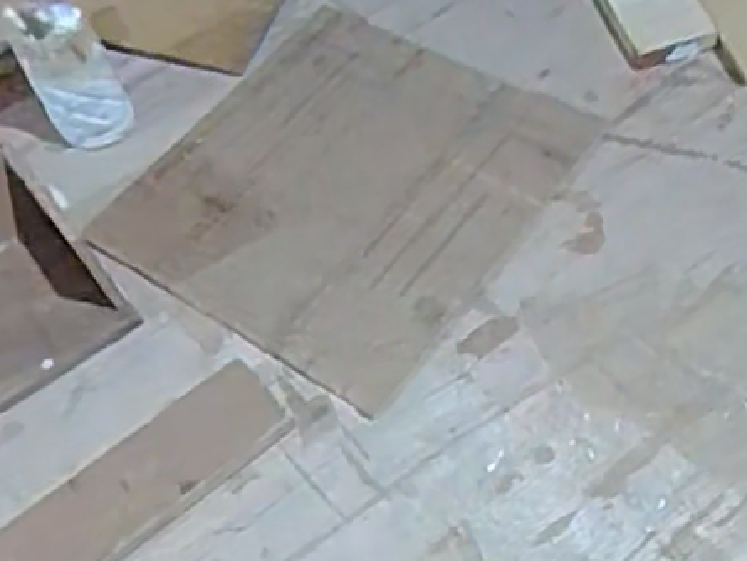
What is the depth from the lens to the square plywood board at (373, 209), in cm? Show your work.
Edge pixels: (87, 235), (599, 126)
True size across the line of sight ≈ 41.6 cm
Apparent size = √((599 - 87)² + (235 - 126)²) = 523 px
Focal length ≈ 960 px
Distance = focal length × true size / apparent size = 960 × 41.6 / 523 = 76.4 cm
